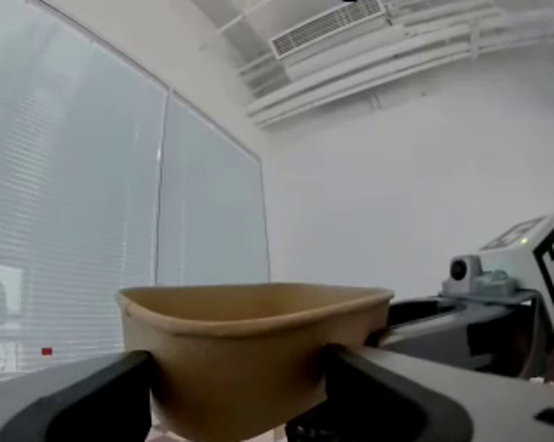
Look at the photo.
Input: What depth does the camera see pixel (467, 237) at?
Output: 5.5 feet.
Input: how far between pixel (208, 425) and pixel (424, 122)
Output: 7.9 feet.
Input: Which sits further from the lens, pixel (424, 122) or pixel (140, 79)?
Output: Pixel (424, 122).
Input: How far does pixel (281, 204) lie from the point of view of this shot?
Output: 7.5 feet.
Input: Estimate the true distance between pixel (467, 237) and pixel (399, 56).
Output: 4.6 feet.
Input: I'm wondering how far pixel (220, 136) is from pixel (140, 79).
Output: 2.2 feet.
